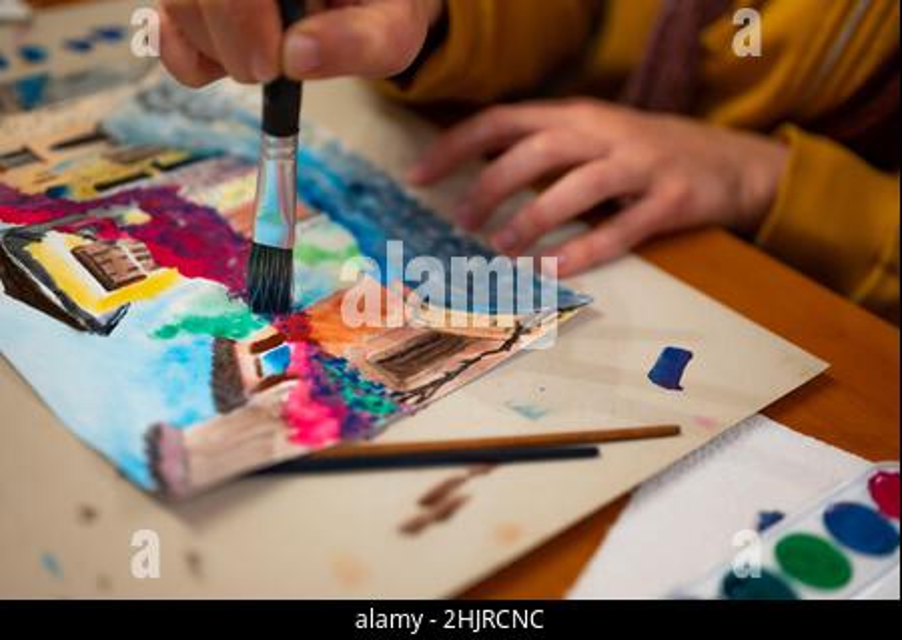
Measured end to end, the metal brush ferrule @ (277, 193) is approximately 4.0cm.
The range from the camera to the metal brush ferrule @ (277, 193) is 50.5cm.
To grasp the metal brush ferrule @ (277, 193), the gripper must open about 1.4cm.
